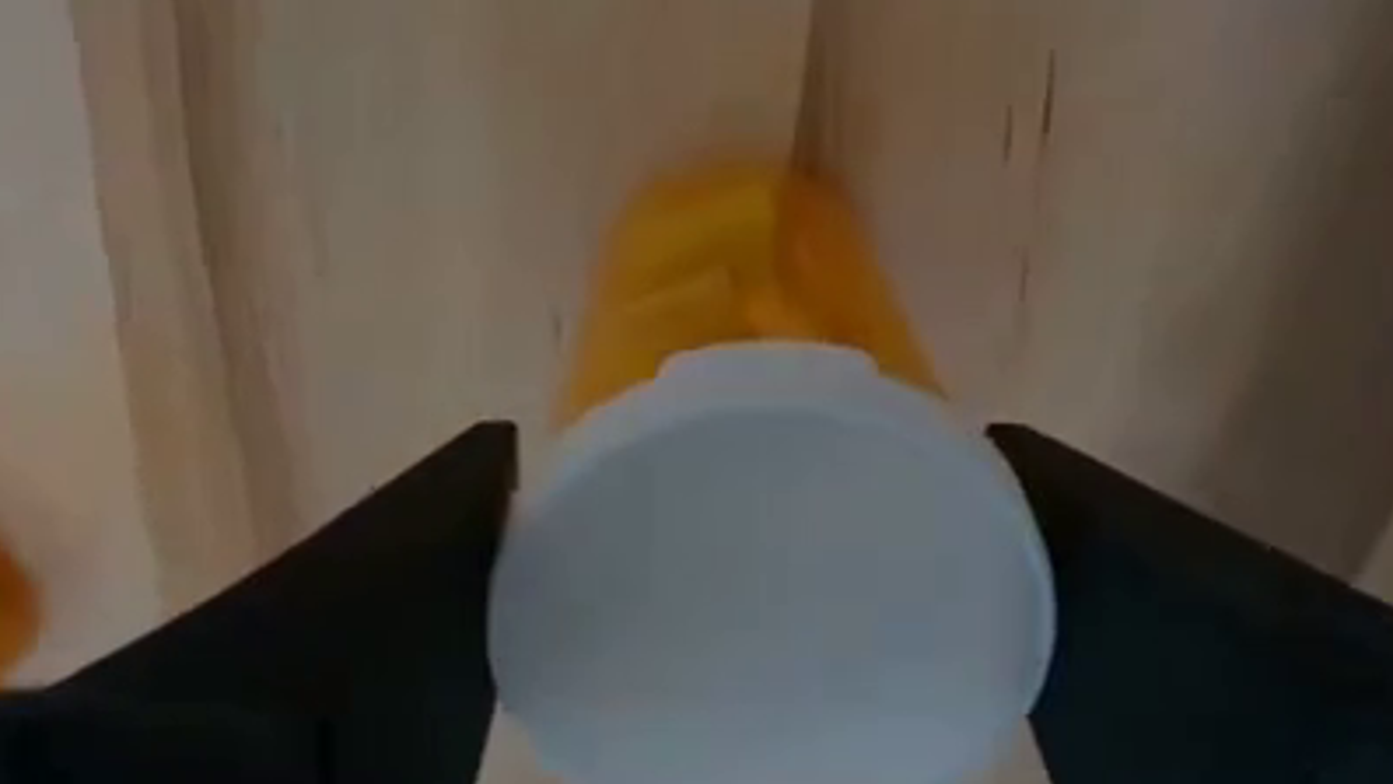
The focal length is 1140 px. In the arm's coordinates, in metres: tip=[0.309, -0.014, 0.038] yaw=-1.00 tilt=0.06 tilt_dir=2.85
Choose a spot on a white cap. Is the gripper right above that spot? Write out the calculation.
White cap: pixel (775, 624)
Going straight down, the gripper lands at: (767, 487)
Offset right in the image ≈ 0.000 m
Offset up in the image ≈ 0.005 m (measured in the arm's xy plane; from this camera angle, the point appears below the landing spot)
Image right, in the arm's axes = (cos(yaw), sin(yaw)) = (cos(-1.00), sin(-1.00)) = (0.540, -0.841)
Image up, in the arm's axes = (-sin(yaw), cos(yaw)) = (0.841, 0.540)
Move = offset right × image right + offset up × image up = 0.000 × (0.540, -0.841) + 0.005 × (0.841, 0.540) = (0.004, 0.003) m
Target = tip + move = (0.309, -0.014) + (0.004, 0.003) = (0.313, -0.011) m
Length of the move = √(0.004² + 0.003²) = 0.005 m
Lined up (within 0.02 m)? 0.005 < 0.02, so yes
